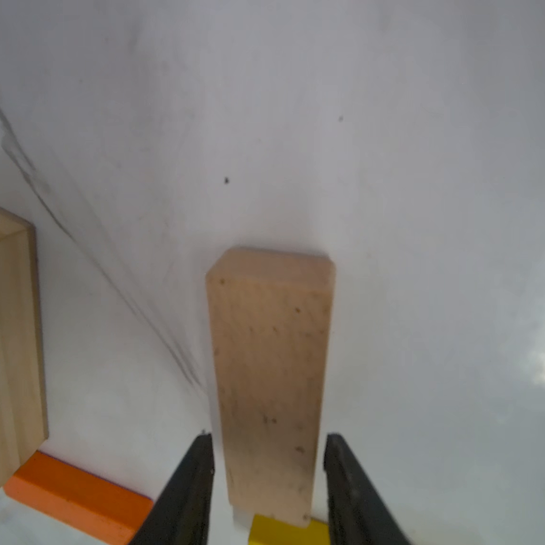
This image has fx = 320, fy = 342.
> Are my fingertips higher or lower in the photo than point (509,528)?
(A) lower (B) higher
B
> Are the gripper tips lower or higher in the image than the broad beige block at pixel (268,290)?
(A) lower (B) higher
A
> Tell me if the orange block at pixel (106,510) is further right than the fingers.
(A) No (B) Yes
A
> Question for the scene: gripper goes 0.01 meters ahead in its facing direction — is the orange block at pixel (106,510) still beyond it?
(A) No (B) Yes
B
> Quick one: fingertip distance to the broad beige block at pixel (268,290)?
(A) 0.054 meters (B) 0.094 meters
A
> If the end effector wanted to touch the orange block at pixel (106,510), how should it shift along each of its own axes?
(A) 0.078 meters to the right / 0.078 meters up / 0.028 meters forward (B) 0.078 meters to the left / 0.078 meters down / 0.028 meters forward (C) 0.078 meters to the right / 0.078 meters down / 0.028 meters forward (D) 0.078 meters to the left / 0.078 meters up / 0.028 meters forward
B
